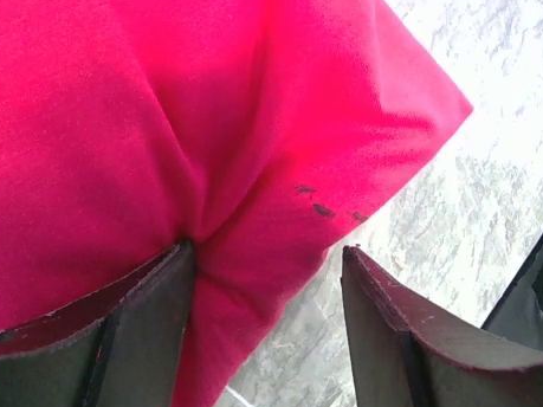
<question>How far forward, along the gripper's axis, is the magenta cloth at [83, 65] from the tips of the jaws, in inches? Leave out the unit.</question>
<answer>0.8</answer>
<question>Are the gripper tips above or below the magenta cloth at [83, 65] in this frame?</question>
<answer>below</answer>
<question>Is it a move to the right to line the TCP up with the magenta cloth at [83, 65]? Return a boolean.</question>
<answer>false</answer>
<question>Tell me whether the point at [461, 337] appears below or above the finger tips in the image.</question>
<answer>below</answer>
